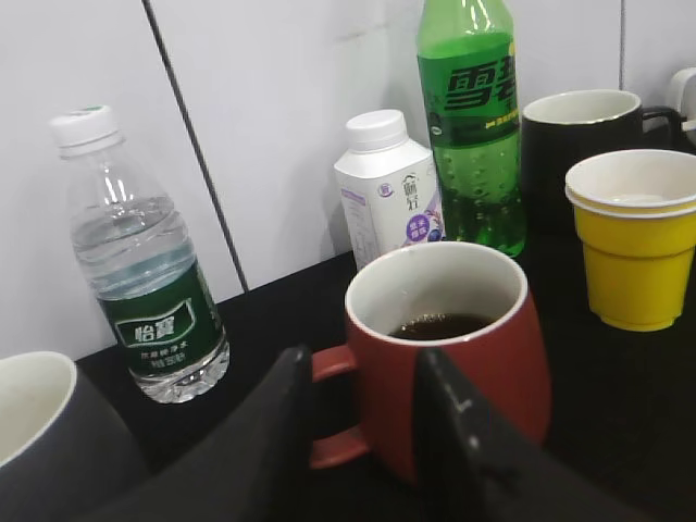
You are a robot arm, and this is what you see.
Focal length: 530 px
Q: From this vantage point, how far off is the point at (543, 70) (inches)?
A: About 19.2in.
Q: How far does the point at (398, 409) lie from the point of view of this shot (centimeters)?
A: Close to 21.7cm.
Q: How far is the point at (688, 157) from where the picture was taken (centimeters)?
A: Around 29.7cm.
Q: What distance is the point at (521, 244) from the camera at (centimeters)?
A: Somewhere near 39.6cm.
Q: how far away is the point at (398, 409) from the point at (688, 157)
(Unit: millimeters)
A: It comes to 218mm.
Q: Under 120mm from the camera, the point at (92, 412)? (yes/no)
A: no
